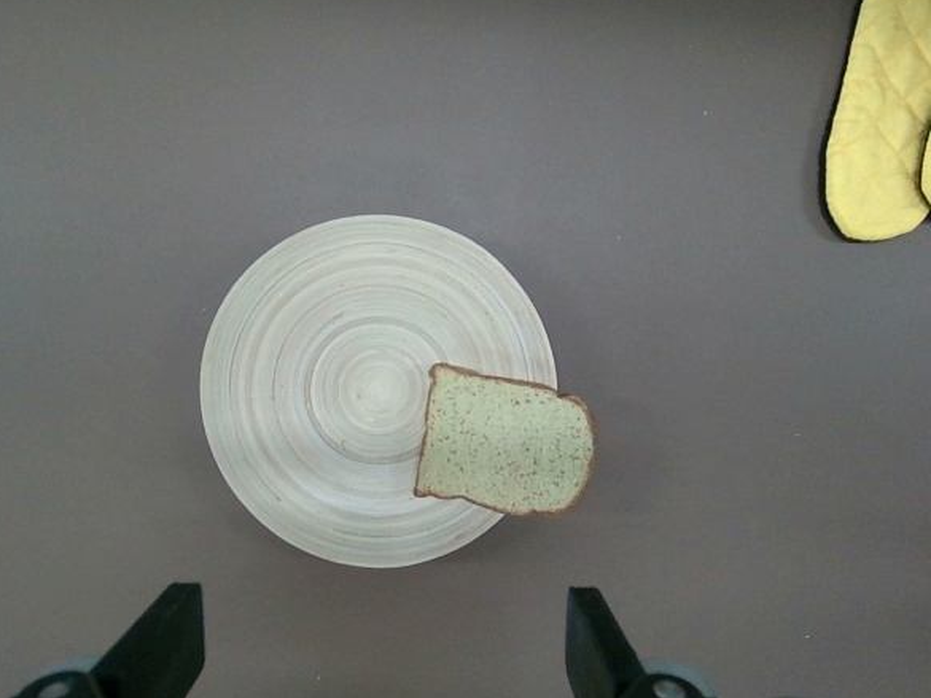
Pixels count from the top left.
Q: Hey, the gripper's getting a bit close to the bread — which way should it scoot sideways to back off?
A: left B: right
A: A
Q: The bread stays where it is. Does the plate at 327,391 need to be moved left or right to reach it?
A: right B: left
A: A
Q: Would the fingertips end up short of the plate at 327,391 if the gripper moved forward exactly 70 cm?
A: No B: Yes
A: A
